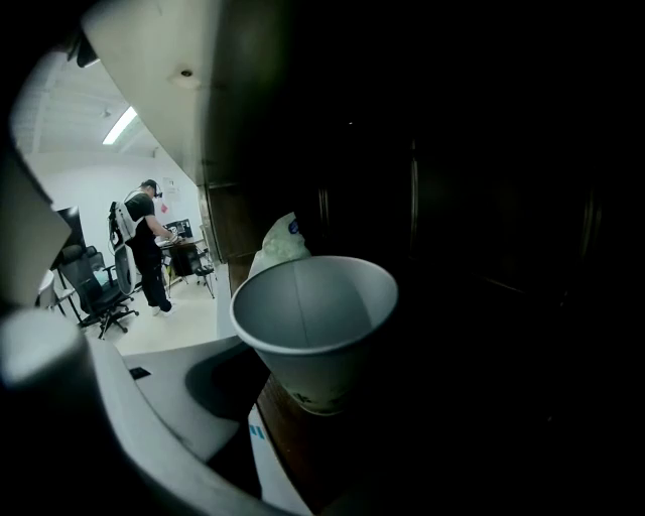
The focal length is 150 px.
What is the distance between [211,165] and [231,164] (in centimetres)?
5.5

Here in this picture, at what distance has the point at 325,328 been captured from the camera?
0.099 meters

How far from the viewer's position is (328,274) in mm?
96

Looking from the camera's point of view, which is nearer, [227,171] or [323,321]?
[323,321]

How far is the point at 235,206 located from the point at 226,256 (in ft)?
0.514

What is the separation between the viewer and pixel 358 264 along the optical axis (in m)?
0.087

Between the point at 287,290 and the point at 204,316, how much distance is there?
1778 mm

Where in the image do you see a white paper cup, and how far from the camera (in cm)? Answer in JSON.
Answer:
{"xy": [312, 323], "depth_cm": 9.8}

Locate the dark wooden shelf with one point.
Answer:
(303, 444)

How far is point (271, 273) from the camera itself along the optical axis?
89 millimetres

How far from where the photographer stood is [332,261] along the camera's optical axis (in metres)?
0.096

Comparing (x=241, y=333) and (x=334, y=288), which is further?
(x=334, y=288)

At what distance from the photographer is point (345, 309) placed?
9.6 cm

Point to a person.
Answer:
[142,248]

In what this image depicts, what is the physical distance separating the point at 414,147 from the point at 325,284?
1.125 feet

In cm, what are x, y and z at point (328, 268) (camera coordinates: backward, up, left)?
(-9.6, -0.7, -0.4)

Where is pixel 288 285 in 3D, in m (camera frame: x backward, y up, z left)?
(-0.095, -0.018, 0.021)

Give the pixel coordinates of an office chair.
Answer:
(91, 292)

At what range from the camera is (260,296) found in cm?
8.1

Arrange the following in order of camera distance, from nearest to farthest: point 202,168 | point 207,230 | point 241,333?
1. point 241,333
2. point 202,168
3. point 207,230

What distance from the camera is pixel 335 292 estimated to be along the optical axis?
96 millimetres
